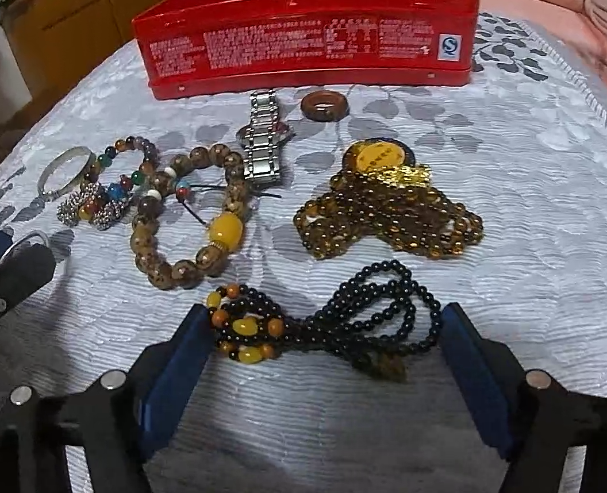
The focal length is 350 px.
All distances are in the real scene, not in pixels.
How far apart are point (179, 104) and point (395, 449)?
0.823 ft

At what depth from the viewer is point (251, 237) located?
5.93 inches

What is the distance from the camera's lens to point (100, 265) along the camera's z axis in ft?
0.491

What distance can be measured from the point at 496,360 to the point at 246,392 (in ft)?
0.254

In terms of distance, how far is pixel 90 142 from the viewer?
0.729 feet

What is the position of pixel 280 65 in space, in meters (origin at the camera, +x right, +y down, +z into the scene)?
(-0.017, -0.122, 0.216)

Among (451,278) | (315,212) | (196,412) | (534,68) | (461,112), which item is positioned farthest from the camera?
(534,68)

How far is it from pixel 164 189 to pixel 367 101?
0.443 feet

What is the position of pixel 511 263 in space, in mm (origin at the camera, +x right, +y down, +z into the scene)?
(85, 8, 127)

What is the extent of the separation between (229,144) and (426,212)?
119mm

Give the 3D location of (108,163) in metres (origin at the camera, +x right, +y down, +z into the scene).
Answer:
(-0.127, -0.051, 0.199)

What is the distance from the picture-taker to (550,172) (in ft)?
0.507

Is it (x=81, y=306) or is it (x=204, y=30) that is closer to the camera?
(x=81, y=306)

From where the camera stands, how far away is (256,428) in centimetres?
10.2

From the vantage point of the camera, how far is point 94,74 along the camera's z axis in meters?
0.323

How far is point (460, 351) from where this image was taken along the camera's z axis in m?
0.088

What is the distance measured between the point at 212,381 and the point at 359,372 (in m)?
0.050

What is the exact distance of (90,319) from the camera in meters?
0.133

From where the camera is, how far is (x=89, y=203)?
0.159m

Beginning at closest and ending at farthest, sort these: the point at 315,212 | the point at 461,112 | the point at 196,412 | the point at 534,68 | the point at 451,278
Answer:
the point at 196,412
the point at 451,278
the point at 315,212
the point at 461,112
the point at 534,68

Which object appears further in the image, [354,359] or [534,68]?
[534,68]

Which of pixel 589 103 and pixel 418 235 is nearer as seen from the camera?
pixel 418 235

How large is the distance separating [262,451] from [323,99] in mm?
195
